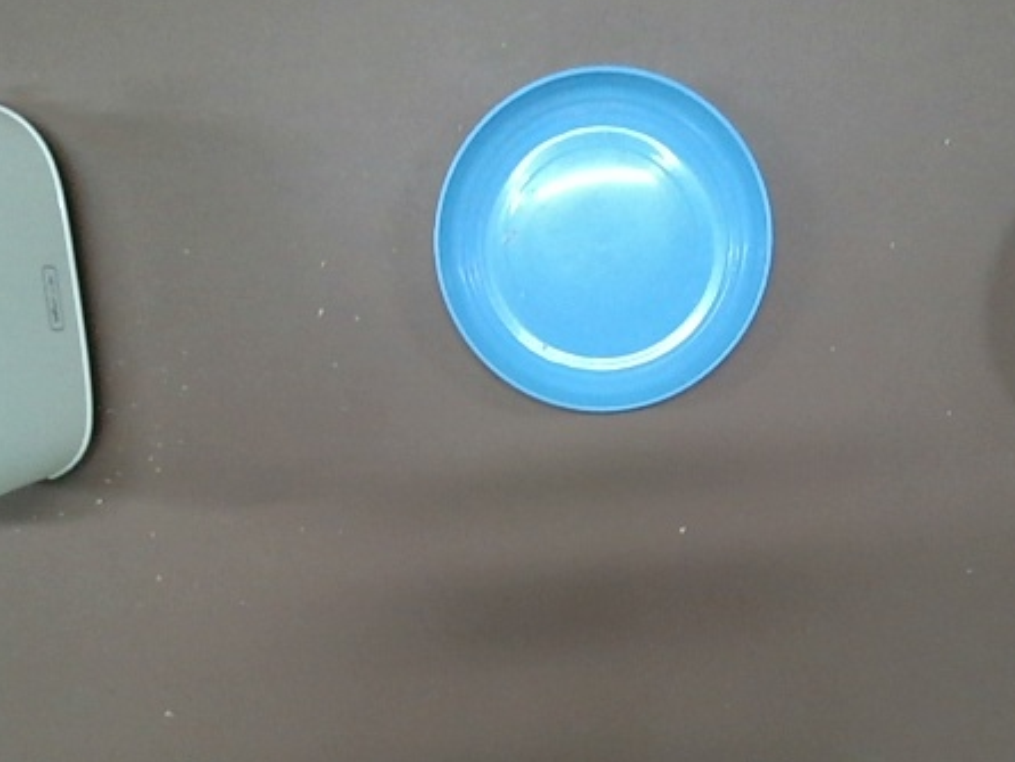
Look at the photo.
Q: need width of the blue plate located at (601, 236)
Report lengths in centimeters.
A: 19.8cm
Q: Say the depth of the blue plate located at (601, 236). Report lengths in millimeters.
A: 534mm
